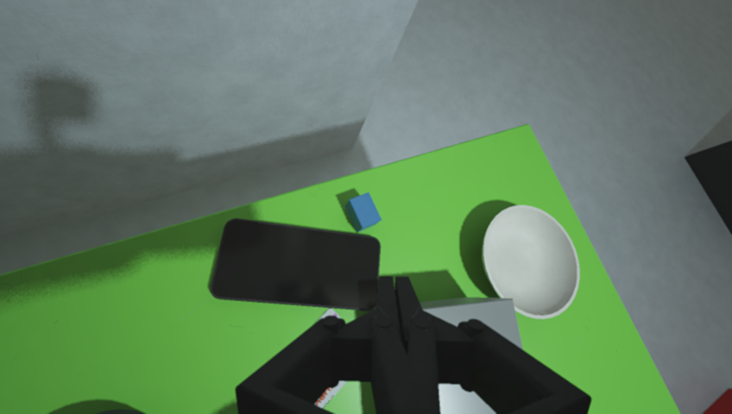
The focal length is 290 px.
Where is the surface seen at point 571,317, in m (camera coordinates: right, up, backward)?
(0.225, -0.121, -0.322)

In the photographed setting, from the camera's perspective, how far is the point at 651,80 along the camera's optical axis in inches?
63.97

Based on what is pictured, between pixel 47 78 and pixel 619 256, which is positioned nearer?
pixel 47 78

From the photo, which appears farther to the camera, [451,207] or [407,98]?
[407,98]

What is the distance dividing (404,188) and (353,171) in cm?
74.3

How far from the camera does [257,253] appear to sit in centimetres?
25.5

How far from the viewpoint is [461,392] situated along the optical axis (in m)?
0.208

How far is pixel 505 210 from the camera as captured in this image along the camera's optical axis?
30.4 centimetres

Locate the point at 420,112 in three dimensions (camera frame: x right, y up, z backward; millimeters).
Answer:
(221, 381, -1186)

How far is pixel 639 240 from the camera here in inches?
50.65

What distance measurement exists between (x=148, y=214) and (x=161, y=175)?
6.92 inches

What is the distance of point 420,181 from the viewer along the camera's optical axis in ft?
1.057

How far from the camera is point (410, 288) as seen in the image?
10.6 cm

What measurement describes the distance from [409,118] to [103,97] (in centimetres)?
93.0

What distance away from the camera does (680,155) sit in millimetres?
1512

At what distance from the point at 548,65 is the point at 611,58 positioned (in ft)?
1.514

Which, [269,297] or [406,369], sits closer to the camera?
[406,369]
